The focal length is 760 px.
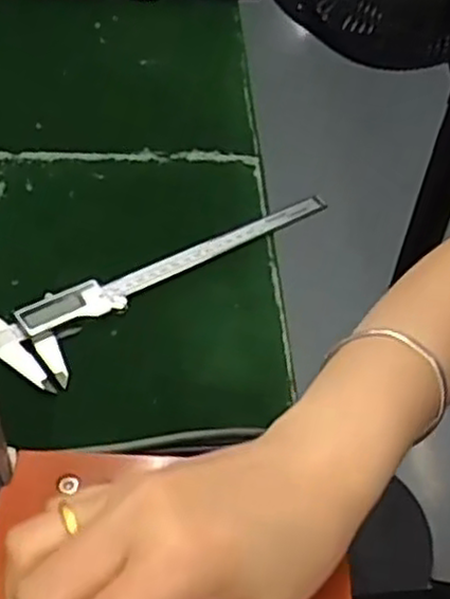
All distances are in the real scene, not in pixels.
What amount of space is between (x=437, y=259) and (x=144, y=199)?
0.995ft

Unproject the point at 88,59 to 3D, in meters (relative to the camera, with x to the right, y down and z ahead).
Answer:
(-0.134, -0.235, 0.773)

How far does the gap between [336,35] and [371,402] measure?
474mm

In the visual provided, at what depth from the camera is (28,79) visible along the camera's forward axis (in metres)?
0.753

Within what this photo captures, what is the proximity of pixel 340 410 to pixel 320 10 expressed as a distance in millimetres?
455

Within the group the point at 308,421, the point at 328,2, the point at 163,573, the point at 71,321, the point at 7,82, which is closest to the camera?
the point at 163,573

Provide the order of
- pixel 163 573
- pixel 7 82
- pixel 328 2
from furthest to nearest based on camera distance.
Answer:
pixel 7 82
pixel 328 2
pixel 163 573

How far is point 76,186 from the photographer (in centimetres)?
62.9

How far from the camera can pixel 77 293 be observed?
521 mm

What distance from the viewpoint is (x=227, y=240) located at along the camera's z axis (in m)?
0.583

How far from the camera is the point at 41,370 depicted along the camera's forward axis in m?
0.482

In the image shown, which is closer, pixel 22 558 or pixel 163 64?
pixel 22 558

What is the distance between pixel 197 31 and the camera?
834 mm

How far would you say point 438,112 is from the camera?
740mm

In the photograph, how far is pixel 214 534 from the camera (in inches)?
8.92

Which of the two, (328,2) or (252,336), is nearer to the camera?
(252,336)

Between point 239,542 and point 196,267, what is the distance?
35.0 cm

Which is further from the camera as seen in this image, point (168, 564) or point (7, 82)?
point (7, 82)

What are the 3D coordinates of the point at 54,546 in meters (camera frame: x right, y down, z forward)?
(-0.053, 0.078, 0.235)

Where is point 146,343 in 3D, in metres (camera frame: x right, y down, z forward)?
(-0.052, 0.030, 0.512)

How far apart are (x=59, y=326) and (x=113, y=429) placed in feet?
0.308

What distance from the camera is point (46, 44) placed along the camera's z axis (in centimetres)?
78.3
